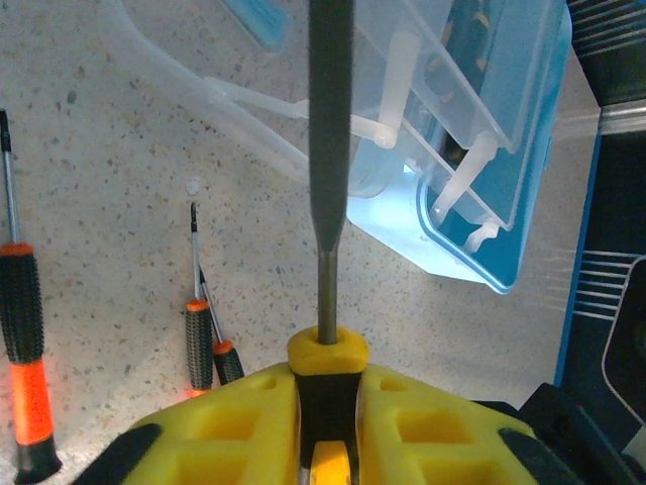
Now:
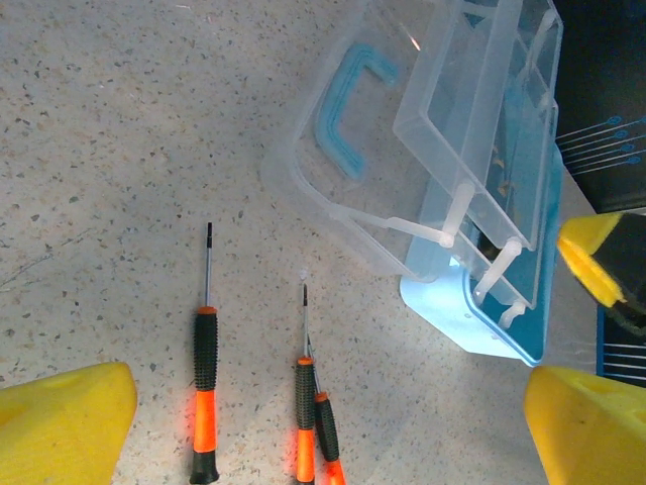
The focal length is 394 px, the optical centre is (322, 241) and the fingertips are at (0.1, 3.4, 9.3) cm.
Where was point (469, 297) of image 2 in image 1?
[425, 216]
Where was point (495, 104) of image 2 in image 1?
out of view
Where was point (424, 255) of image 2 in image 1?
[370, 158]
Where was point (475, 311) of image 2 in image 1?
[433, 234]
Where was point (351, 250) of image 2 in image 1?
[268, 151]
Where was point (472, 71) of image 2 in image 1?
out of view
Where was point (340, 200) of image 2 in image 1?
[251, 79]
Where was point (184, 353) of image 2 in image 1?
out of view
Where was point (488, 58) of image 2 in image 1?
out of view
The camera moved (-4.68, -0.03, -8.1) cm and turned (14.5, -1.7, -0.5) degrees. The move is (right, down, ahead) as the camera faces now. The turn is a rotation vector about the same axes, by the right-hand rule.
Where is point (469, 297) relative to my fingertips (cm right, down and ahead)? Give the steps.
In image 1: (425, 216)
Lens distortion: small
Without the rotation = (425, 216) rotated by (-14.5, 1.7, 0.5) degrees = (439, 318)
Disparity in x = 439 − 469 = -30 px
Pixels from centre = 439 − 322 = 117 px
Depth = (focal length × move right − pixels from centre × move ahead) ÷ disparity = (394 × (-4.68) − 117 × (-8.1)) ÷ (-30) = (-1843.92 − (-947.7)) ÷ (-30) = -896.22 ÷ (-30) = 29.9 cm
Right of the camera = (x − centre x) × depth ÷ focal length = (469 − 322) × 29.9 ÷ 394 = 11.2 cm
Down from the camera = (y − centre y) × depth ÷ focal length = (297 − 241) × 29.9 ÷ 394 = 4.2 cm
Offset = (right, down, depth) − fingertips = (11.2, 4.2, 29.9) − (0.1, 3.4, 9.3) = (11.1, 0.8, 20.6) cm
Would closing now pinch that exact spot? no
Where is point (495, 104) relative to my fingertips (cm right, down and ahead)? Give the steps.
In image 1: out of view, so can't triangulate
Depth ≈ 25.4 cm
Right of the camera = (x − centre x) × depth ÷ focal length = (495 − 322) × 25.4 ÷ 394 = 11.2 cm
Down from the camera = (y − centre y) × depth ÷ focal length = (104 − 241) × 25.4 ÷ 394 = -8.8 cm
Offset = (right, down, depth) − fingertips = (11.2, -8.8, 25.4) − (0.1, 3.4, 9.3) = (11.1, -12.2, 16.1) cm
Would closing now pinch that exact spot? no
